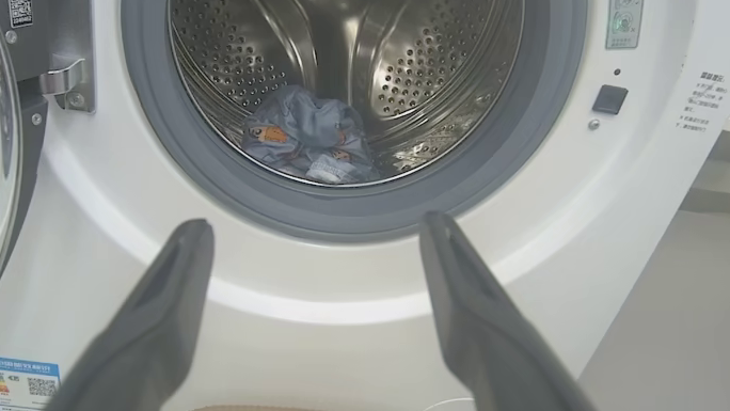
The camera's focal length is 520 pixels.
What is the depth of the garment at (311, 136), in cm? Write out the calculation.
Real size ≈ 14.5 cm
Edges: (251, 116), (370, 156)
Size in the image = √((370 - 251)² + (156 - 116)²) = 126 px
Depth = focal length × real size / size in the image = 520 × 14.5 / 126 = 59.8 cm
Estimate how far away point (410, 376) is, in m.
0.515
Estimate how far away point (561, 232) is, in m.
0.450
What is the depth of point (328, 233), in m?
0.450
